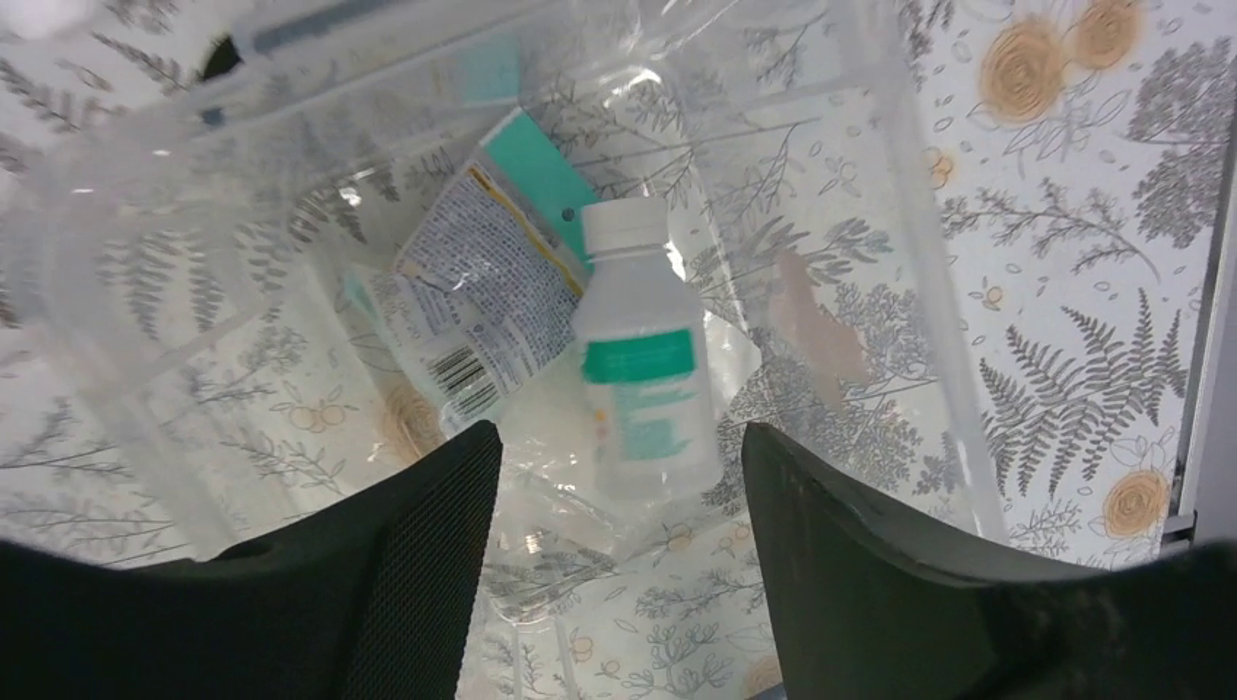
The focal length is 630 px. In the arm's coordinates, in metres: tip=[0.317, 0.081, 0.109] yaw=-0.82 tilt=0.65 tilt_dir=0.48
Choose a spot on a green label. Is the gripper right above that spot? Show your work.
Green label: at (646, 358)
Going straight down, the gripper lands at: (586, 366)
Gap right in the image ~ 0.018 m
Gap up in the image ~ 0.003 m
Image right, in the arm's axes = (cos(yaw), sin(yaw)) = (cos(-0.82), sin(-0.82)) = (0.682, -0.731)
Image up, in the arm's axes = (-sin(yaw), cos(yaw)) = (0.731, 0.682)
Move = gap right * image right + gap up * image up = 0.018 * (0.682, -0.731) + 0.003 * (0.731, 0.682) = (0.014, -0.011) m
New position = tip + move = (0.317, 0.081) + (0.014, -0.011) = (0.331, 0.070) m
Length of the move = sqrt(0.014**2 + (-0.011)**2) = 0.018 m
Lined up (within 0.02 m)? 0.018 < 0.02, so yes
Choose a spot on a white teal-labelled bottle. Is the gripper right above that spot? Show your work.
White teal-labelled bottle: at (638, 321)
Going straight down, the gripper lands at: (586, 366)
Gap right in the image ~ 0.016 m
Gap up in the image ~ 0.015 m
Image right, in the arm's axes = (cos(yaw), sin(yaw)) = (cos(-0.82), sin(-0.82)) = (0.682, -0.731)
Image up, in the arm's axes = (-sin(yaw), cos(yaw)) = (0.731, 0.682)
Move = gap right * image right + gap up * image up = 0.016 * (0.682, -0.731) + 0.015 * (0.731, 0.682) = (0.022, -0.001) m
New position = tip + move = (0.317, 0.081) + (0.022, -0.001) = (0.339, 0.080) m
Length of the move = sqrt(0.022**2 + (-0.001)**2) = 0.022 m
Lined up (within 0.02 m)? 0.022 >= 0.02, so no
